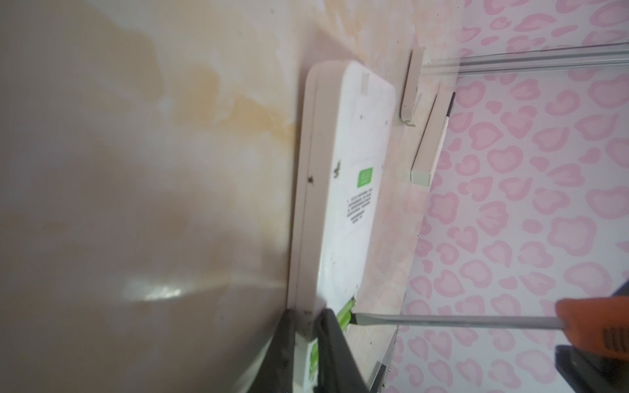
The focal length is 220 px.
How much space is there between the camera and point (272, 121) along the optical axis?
7.0 cm

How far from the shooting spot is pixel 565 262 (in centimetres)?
52.7

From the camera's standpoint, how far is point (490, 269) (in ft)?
1.967

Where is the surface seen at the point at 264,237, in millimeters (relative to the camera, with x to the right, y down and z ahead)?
(-15, 14, 79)

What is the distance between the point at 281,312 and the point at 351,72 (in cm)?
9.3

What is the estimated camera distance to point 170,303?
2.16 inches

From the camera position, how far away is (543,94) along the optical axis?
1.809ft

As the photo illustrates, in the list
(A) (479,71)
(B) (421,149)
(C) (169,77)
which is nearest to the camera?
(C) (169,77)

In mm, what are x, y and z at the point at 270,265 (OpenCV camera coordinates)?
(-14, 25, 85)

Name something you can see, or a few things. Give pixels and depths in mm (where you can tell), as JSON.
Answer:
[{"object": "lime-green batteries", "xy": [344, 314], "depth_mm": 115}, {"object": "orange-handled screwdriver", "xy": [442, 319]}]

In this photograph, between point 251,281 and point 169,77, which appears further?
point 251,281

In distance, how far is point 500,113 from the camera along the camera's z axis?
1.952ft

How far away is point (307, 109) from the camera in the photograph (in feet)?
0.239

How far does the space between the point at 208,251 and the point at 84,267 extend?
0.98 inches

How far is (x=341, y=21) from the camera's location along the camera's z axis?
0.298 feet

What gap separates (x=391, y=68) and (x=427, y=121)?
0.711 feet

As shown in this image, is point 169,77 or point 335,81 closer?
point 169,77

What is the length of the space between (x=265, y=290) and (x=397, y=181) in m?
0.202
